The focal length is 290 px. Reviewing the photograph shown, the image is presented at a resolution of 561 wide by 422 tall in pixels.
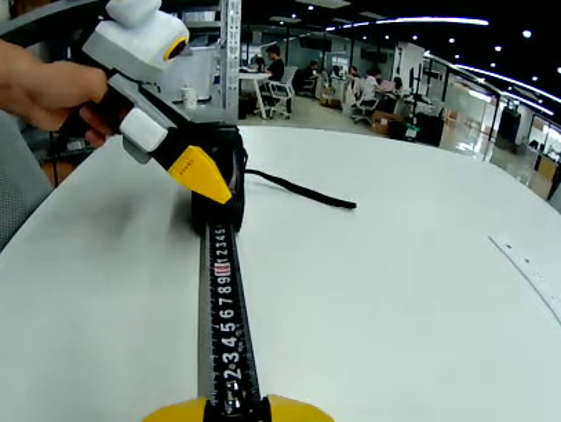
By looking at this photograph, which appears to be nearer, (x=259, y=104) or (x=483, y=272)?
(x=483, y=272)

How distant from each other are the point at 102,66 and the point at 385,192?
35.1 centimetres

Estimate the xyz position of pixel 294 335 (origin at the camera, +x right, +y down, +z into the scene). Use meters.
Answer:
(0.010, 0.074, 0.163)

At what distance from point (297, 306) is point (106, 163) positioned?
0.378 metres

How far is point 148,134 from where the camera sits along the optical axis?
0.186m

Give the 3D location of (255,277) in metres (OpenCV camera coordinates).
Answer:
(-0.018, 0.048, 0.205)

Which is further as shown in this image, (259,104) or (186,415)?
(259,104)

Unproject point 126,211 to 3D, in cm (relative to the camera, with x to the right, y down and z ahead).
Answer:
(-15.7, -0.4, 27.0)

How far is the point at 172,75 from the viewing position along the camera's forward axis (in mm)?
1093

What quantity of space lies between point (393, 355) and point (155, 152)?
8.28 inches

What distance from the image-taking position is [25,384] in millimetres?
95

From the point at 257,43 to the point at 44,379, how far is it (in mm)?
6405

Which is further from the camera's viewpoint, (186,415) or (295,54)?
(295,54)

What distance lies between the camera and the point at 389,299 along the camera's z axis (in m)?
0.199

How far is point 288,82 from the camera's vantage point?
14.517 feet

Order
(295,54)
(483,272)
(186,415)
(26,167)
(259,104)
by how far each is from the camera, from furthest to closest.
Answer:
(295,54) > (259,104) > (26,167) > (483,272) > (186,415)

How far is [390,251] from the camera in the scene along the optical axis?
0.838 feet

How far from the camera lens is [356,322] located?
0.178m

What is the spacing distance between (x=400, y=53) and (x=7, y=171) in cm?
674.8

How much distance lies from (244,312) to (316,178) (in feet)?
0.844

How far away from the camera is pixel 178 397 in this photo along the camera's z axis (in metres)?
0.116

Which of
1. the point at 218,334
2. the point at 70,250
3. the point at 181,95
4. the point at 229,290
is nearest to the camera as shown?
the point at 218,334

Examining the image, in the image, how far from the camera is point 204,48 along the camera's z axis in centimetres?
108.2
